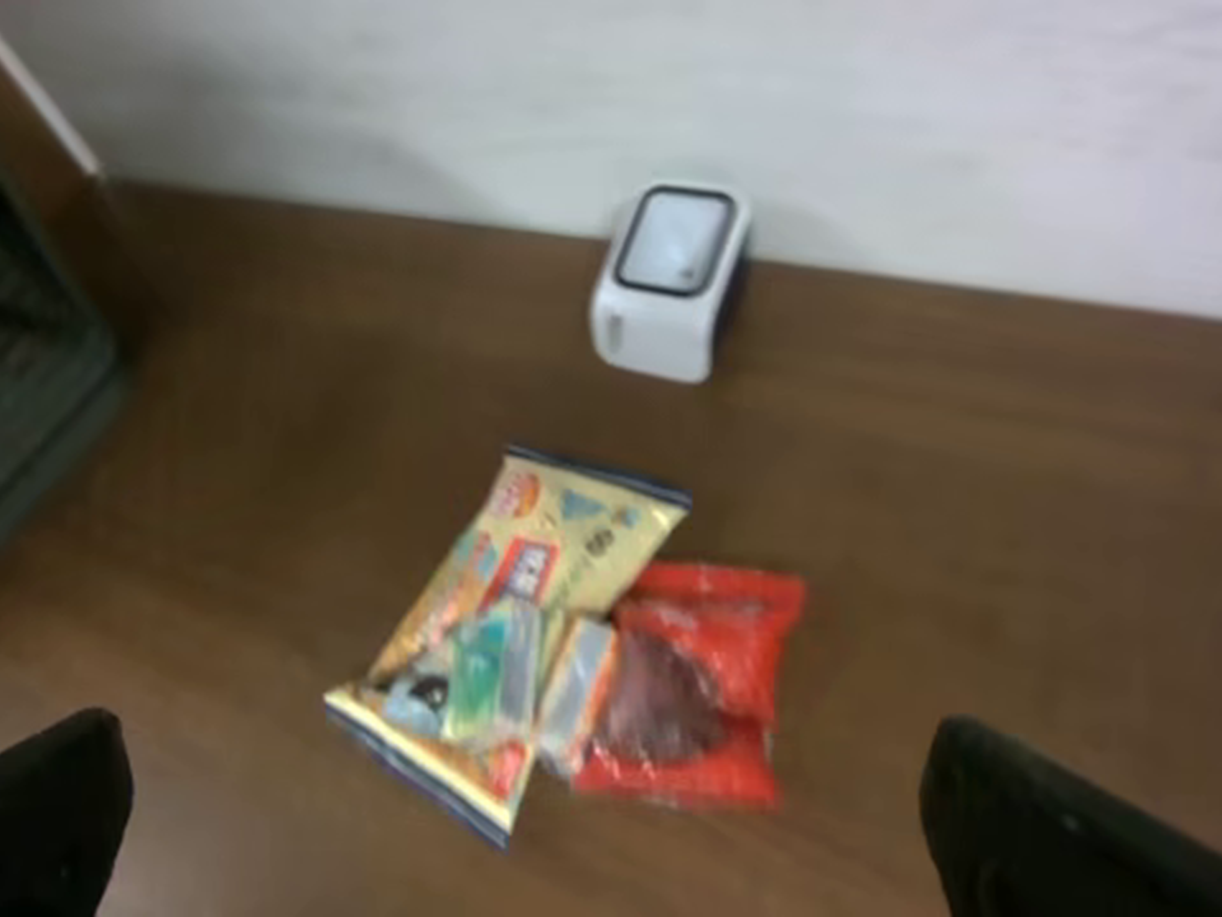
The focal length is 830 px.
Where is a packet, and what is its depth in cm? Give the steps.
Pixel: (571, 526)
Opposite edges: (410, 779), (581, 466)
Size in pixels = √((581 - 410)² + (779 - 466)²) = 357 px
Physical size ≈ 21.3 cm
Depth = focal length · physical size / size in pixels = 830 · 21.3 / 357 = 49.5 cm
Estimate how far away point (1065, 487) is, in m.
0.481
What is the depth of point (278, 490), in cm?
62.7
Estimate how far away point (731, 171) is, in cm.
61.6
